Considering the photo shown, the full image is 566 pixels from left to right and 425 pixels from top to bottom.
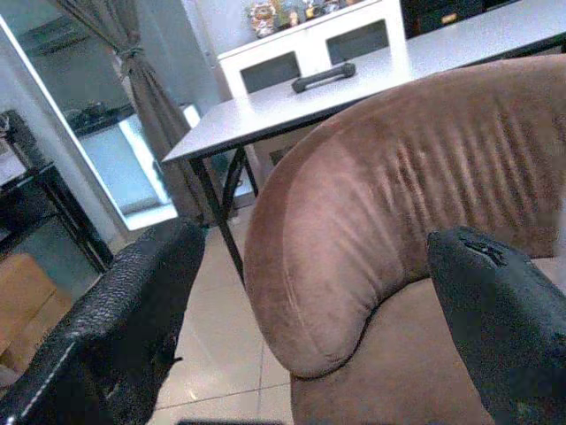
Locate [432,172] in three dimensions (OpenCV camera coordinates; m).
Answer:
(0.287, -0.075, 0.702)

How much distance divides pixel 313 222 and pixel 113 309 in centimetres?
57.5

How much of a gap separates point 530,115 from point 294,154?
44.2cm

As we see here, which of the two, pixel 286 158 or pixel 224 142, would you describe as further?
pixel 224 142

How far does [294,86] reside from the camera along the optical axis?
44.57 inches

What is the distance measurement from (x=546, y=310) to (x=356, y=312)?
2.016 feet

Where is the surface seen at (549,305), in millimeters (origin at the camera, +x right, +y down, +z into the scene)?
(46, 17, 63)

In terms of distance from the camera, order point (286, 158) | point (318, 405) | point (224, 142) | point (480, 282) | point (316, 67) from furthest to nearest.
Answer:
point (316, 67) → point (224, 142) → point (286, 158) → point (318, 405) → point (480, 282)

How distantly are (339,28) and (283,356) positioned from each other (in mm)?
1277

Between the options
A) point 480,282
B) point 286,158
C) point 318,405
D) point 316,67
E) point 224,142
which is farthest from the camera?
point 316,67

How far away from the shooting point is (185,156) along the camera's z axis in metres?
0.916

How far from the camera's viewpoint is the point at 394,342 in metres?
0.635

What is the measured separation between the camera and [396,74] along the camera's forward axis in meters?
0.943

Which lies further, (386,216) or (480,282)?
(386,216)

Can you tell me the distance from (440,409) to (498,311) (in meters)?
0.532

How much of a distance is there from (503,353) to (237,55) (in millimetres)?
1547

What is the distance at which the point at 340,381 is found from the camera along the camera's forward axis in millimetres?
608

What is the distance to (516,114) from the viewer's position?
666mm

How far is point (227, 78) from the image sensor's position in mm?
1482

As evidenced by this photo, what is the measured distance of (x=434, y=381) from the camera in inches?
21.20

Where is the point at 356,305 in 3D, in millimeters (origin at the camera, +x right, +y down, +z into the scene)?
(128, 171, 652)

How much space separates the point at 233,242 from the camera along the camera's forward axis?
107.7cm

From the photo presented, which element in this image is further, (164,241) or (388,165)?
(388,165)
